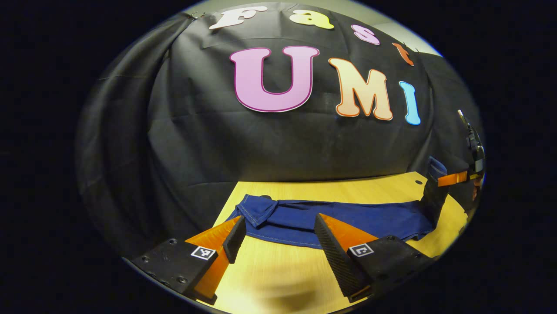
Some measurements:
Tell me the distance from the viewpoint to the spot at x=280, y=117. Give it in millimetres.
474 mm.

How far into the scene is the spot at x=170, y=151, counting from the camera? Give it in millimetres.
506 mm.

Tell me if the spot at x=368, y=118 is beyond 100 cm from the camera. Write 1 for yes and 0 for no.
0

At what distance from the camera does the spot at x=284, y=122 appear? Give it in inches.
19.0 in.

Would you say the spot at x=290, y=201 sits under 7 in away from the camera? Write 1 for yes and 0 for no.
0

